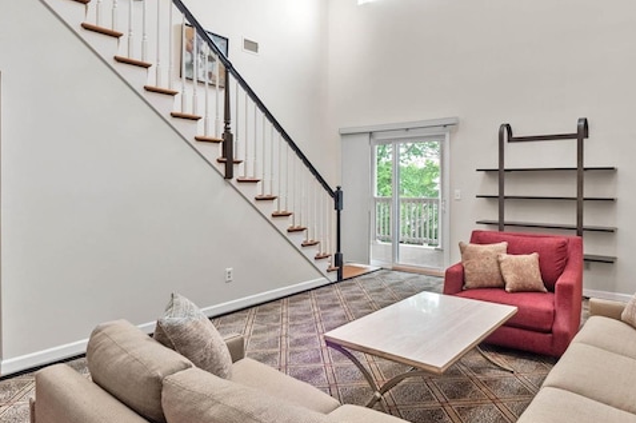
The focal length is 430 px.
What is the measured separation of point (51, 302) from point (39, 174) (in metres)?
0.90

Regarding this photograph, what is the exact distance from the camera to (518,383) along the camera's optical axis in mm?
2711

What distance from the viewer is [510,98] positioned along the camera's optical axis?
5170 mm

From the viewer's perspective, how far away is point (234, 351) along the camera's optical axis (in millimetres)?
2235

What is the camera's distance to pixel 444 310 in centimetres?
284

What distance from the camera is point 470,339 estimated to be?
90.2 inches

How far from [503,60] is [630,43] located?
1344 millimetres

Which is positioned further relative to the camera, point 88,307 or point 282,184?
point 282,184

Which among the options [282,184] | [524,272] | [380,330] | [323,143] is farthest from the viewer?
[323,143]

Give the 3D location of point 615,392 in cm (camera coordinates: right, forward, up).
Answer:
(124, 176, -75)

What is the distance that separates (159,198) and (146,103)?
0.79 metres

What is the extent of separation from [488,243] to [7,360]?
3.74 m

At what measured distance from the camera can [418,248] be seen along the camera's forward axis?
20.8ft

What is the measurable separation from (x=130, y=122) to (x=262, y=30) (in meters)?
3.16

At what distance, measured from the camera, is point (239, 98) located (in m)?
5.60

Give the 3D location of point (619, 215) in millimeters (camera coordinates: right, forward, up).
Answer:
(3298, 4518, -46)

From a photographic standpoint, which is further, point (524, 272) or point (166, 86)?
point (166, 86)

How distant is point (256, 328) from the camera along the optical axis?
389 cm

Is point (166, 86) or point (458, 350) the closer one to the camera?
point (458, 350)

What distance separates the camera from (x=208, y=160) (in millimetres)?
4109

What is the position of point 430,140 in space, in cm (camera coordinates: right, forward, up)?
(160, 604, 101)

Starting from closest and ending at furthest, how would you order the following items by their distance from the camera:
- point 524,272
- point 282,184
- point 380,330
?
point 380,330 < point 524,272 < point 282,184

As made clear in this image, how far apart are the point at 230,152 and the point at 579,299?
3.24m
